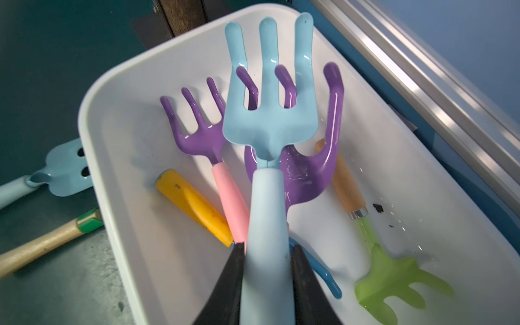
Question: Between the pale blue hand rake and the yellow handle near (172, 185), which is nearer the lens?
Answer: the pale blue hand rake

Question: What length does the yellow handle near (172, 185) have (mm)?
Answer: approx. 93 mm

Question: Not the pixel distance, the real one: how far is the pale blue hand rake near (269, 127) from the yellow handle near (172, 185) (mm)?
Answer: approx. 119 mm

